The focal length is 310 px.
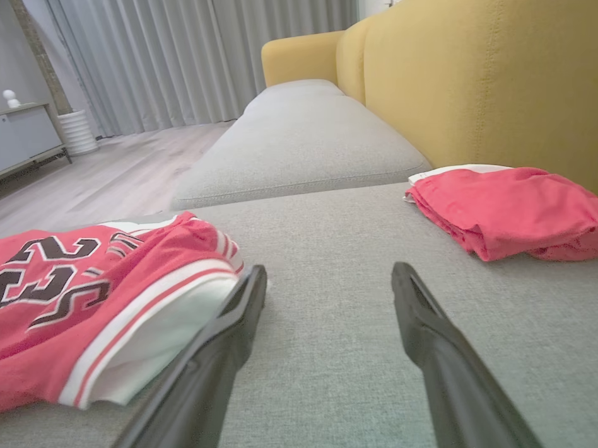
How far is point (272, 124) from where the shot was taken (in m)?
0.964

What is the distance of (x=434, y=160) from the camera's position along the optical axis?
0.662 meters

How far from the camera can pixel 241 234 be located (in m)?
0.337

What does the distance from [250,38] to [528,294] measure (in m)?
3.734

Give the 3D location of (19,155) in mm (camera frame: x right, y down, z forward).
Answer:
(-1982, -482, 2338)

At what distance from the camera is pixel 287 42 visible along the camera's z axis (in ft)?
8.552

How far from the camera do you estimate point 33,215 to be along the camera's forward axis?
5.717ft

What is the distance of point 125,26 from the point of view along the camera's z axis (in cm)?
331.2

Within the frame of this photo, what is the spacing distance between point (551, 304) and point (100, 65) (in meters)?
4.314

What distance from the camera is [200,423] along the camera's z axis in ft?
0.201

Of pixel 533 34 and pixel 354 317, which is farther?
pixel 533 34

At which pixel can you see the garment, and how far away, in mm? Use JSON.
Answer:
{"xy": [47, 312], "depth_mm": 189}

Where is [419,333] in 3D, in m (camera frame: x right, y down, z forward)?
(0.031, 0.028, 0.077)

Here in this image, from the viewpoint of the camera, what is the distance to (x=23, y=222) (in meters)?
1.676

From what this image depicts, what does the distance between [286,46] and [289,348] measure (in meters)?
2.813

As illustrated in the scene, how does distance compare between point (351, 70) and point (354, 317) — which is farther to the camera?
point (351, 70)

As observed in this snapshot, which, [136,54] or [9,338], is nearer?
[9,338]

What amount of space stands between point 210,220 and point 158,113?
3.807 metres

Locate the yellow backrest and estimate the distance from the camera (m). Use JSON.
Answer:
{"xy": [488, 79], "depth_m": 0.494}
